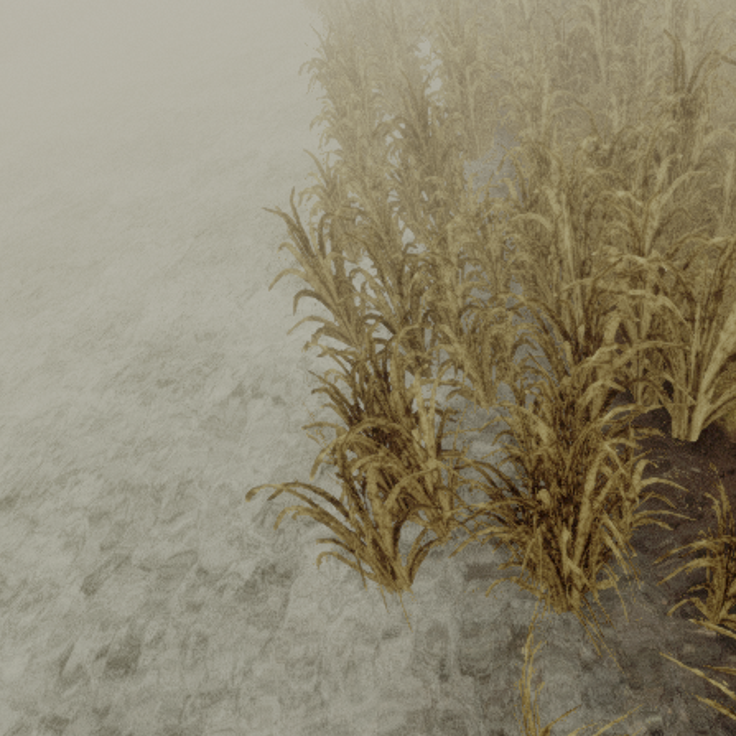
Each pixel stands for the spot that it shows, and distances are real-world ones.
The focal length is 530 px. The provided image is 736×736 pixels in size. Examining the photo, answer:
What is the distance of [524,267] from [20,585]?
5569 millimetres

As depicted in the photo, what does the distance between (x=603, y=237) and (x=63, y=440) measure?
19.9 ft

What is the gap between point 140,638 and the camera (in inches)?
169

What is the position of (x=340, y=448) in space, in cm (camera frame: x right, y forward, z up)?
(-14, 268, -40)

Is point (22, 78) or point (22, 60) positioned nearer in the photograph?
point (22, 78)

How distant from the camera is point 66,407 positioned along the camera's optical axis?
21.7 feet

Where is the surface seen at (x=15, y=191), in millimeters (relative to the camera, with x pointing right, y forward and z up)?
(-9542, 13875, 4805)

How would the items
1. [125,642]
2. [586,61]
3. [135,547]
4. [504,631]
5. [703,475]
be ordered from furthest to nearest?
[586,61], [135,547], [125,642], [703,475], [504,631]

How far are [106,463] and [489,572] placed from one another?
13.7 ft

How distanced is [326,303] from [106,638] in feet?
11.2

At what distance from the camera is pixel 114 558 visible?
15.9 feet

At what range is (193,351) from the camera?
671 centimetres

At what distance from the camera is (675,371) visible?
11.6 feet

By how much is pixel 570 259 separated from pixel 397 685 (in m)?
3.29

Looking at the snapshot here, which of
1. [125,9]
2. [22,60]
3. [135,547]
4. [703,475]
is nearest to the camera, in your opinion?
[703,475]

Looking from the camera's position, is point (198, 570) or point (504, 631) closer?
point (504, 631)

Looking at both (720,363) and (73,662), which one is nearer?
(720,363)

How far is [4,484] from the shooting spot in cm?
594

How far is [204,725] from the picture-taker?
373cm

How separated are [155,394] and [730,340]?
5685mm

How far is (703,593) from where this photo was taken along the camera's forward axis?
3374 mm

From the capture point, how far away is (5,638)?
15.1ft

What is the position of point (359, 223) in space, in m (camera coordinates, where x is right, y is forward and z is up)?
(-0.10, 6.49, 1.83)
